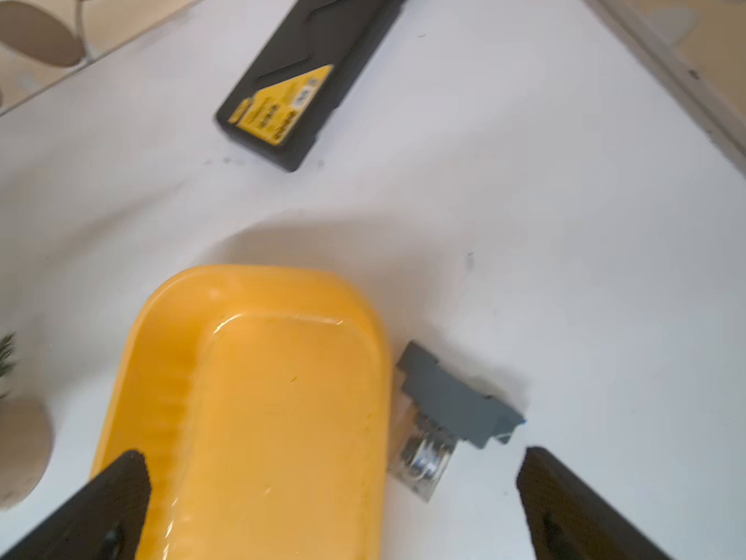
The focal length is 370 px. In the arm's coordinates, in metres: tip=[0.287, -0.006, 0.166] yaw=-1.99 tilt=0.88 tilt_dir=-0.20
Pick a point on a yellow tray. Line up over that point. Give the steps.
Yellow tray: pixel (252, 396)
Where the gripper would land: (391, 443)
Gap right in the image ≈ -0.098 m
Gap up in the image ≈ 0.028 m
Image right, in the arm's axes = (cos(yaw), sin(yaw)) = (cos(-1.99), sin(-1.99)) = (-0.407, -0.913)
Image up, in the arm's axes = (-sin(yaw), cos(yaw)) = (0.913, -0.407)
Move = gap right × image right + gap up × image up = -0.098 × (-0.407, -0.913) + 0.028 × (0.913, -0.407) = (0.065, 0.078) m
Target = tip + move = (0.287, -0.006) + (0.065, 0.078) = (0.352, 0.072) m
Distance to move = √(0.065² + 0.078²) = 0.102 m
Lined up before moving (within 0.02 m)? 0.102 ≥ 0.02, so no
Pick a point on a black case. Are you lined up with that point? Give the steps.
Black case: pixel (334, 27)
Where the gripper would land: (391, 443)
Gap right in the image ≈ -0.027 m
Gap up in the image ≈ 0.306 m
Image right, in the arm's axes = (cos(yaw), sin(yaw)) = (cos(-1.99), sin(-1.99)) = (-0.407, -0.913)
Image up, in the arm's axes = (-sin(yaw), cos(yaw)) = (0.913, -0.407)
Move = gap right × image right + gap up × image up = -0.027 × (-0.407, -0.913) + 0.306 × (0.913, -0.407) = (0.290, -0.100) m
Target = tip + move = (0.287, -0.006) + (0.290, -0.100) = (0.577, -0.106) m
Distance to move = √(0.290² + (-0.100)²) = 0.307 m
Lined up (within 0.02 m)? 0.307 ≥ 0.02, so no
